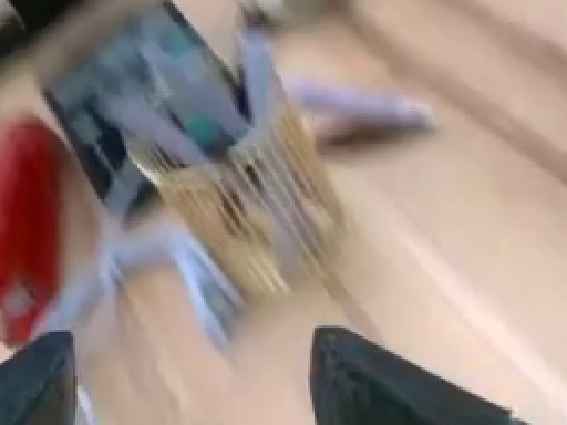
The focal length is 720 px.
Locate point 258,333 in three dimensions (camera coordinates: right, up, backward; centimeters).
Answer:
(-1.4, -6.2, -37.4)

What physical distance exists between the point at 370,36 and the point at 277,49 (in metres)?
0.062

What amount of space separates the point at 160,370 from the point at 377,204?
14.4cm

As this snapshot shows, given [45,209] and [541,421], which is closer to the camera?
[541,421]

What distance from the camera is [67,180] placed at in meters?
0.502

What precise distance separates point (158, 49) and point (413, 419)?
1.464 feet

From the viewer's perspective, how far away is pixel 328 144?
43.0 centimetres

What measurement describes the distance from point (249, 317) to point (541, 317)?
13.6 centimetres

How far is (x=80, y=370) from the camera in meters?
0.401

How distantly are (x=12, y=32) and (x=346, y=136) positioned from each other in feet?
1.229

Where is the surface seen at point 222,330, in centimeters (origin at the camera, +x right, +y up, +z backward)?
(-3.3, -6.2, -37.7)

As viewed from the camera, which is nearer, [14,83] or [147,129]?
[147,129]

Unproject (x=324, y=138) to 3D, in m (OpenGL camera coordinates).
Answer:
(0.021, 0.043, -0.435)

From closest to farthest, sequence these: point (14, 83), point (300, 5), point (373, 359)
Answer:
point (373, 359) → point (300, 5) → point (14, 83)

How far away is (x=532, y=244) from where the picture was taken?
351mm

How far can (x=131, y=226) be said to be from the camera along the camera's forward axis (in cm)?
44.9

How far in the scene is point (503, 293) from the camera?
343mm

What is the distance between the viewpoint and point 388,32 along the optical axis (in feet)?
1.534

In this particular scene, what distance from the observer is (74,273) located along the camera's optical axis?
1.465 ft

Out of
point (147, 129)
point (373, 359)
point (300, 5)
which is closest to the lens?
point (373, 359)

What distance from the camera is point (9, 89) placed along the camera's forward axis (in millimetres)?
609

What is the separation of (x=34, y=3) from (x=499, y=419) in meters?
0.630
